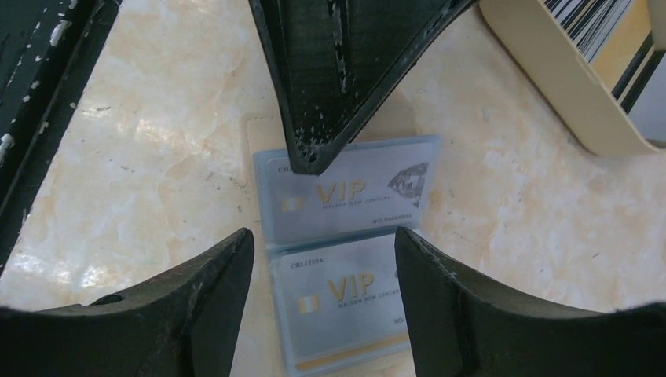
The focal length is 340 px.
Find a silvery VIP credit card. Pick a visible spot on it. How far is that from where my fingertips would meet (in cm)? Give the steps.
Where the fingertips would meet: pixel (324, 237), depth ≈ 14.9 cm
Silvery VIP credit card: pixel (366, 195), depth ≈ 19.4 cm
Forward = object depth - fingertip depth = 19.4 - 14.9 = 4.5 cm
Right of the fingertips ≈ 2.3 cm
Down from the fingertips ≈ -1.8 cm
Straight-line distance = √(forward² + right² + down²) = √(4.5² + 2.3² + (-1.8)²) = 5.4 cm
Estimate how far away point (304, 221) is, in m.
0.19
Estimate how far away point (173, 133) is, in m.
0.18
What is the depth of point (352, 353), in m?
0.18
